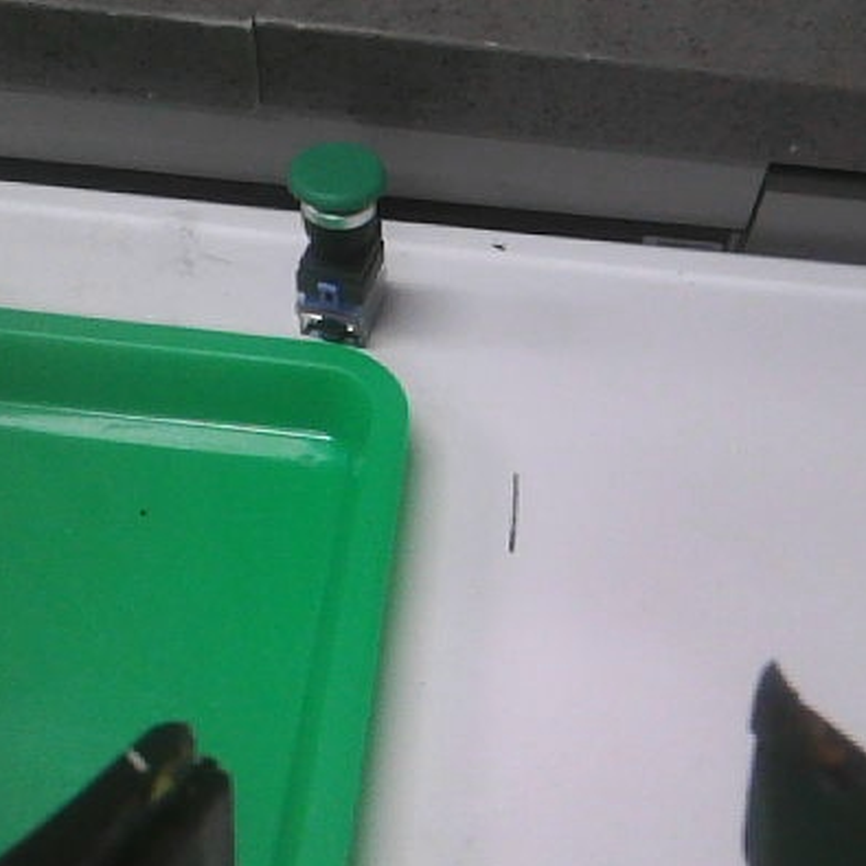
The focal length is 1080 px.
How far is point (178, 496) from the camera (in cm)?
40.6
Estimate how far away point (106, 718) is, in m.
0.350
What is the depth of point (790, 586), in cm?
40.2
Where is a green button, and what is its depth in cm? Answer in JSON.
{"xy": [338, 178], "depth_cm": 41.5}
